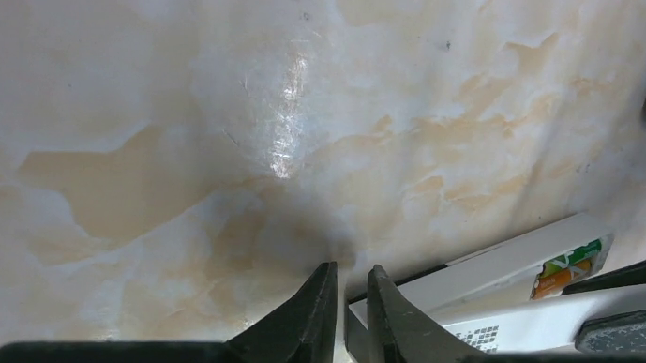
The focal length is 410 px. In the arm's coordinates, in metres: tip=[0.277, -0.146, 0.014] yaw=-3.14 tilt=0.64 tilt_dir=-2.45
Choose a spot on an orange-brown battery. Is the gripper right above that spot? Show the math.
Orange-brown battery: at (549, 283)
Where the gripper would land: (339, 266)
Error right in the picture: about 0.105 m
Error up in the picture: about -0.031 m
Picture right, in the arm's axes = (cos(yaw), sin(yaw)) = (cos(-3.14), sin(-3.14)) = (-1.000, -0.002)
Picture up, in the arm's axes = (-sin(yaw), cos(yaw)) = (0.002, -1.000)
Move = error right * picture right + error up * picture up = 0.105 * (-1.000, -0.002) + (-0.031) * (0.002, -1.000) = (-0.105, 0.031) m
Target = tip + move = (0.277, -0.146) + (-0.105, 0.031) = (0.172, -0.115) m
Distance to move = sqrt((-0.105)^2 + 0.031^2) = 0.109 m
Lined up (within 0.02 m)? 0.109 >= 0.02, so no
